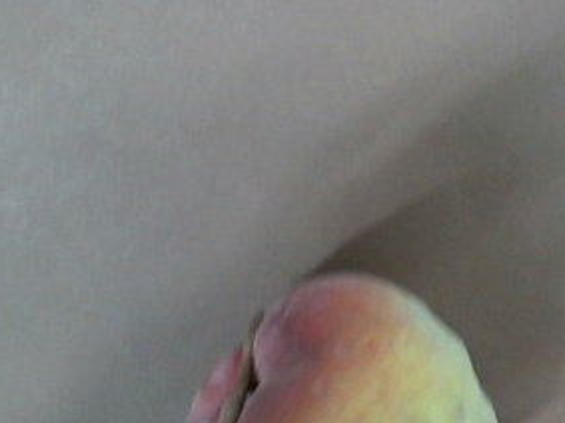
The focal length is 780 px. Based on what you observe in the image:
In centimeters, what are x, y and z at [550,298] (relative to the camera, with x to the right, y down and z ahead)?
(7.1, 2.3, 19.6)

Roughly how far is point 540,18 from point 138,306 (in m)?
0.126

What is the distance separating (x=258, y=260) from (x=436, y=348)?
0.183 feet

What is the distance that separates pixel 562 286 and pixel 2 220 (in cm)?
14.6

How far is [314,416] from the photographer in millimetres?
160

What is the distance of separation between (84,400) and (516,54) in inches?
5.94

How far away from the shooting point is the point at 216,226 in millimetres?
204

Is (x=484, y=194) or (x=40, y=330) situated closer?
(x=484, y=194)

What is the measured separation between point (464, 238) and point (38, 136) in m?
0.109

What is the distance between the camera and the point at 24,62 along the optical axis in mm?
200

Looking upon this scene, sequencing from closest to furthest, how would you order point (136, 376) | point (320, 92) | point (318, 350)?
point (318, 350) → point (320, 92) → point (136, 376)

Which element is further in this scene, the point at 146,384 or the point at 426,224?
the point at 146,384

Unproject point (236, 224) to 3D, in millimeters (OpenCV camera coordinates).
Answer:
(-11, 4, 203)

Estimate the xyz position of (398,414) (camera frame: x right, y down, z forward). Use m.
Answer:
(0.024, 0.043, 0.160)

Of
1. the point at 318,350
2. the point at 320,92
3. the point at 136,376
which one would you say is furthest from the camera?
the point at 136,376

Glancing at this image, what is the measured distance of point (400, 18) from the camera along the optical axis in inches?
7.13

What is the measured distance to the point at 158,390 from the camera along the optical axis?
0.728ft

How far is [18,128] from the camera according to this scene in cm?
20.5

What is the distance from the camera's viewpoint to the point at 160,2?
190 mm

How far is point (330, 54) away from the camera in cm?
18.7

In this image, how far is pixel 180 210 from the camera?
0.204 metres

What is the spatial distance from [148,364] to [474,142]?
0.353 feet
